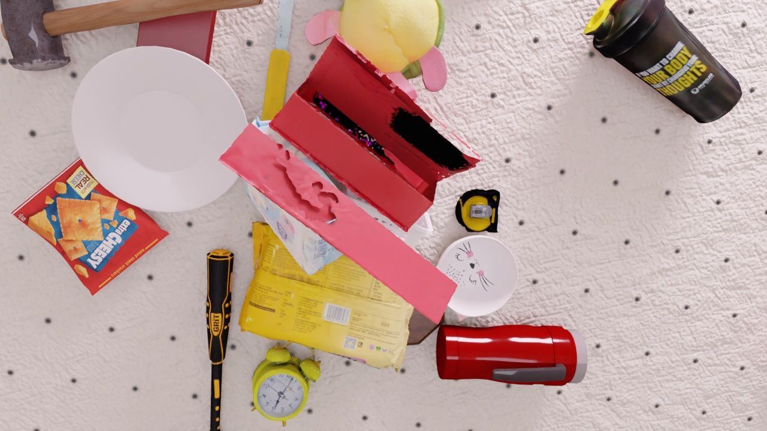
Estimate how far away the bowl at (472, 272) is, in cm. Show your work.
Opposite edges: (477, 235), (477, 317)
True size parallel to the image plane ≈ 11.5 cm
Size in the image = 317 − 235 = 82 px
Focal length ≈ 550 px
Depth = focal length × true size / size in the image = 550 × 11.5 / 82 = 77.1 cm
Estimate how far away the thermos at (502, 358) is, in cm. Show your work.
Opposite edges: (436, 352), (587, 356)
True size parallel to the image plane ≈ 21.2 cm
Size in the image = √((587 − 436)² + (356 − 352)²) = 151 px
Depth = focal length × true size / size in the image = 550 × 21.2 / 151 = 77.2 cm
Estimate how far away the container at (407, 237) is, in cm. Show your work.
Opposite edges: (346, 188), (417, 244)
True size parallel to the image plane ≈ 12.1 cm
Size in the image = √((417 − 346)² + (244 − 188)²) = 90 px
Depth = focal length × true size / size in the image = 550 × 12.1 / 90 = 73.9 cm
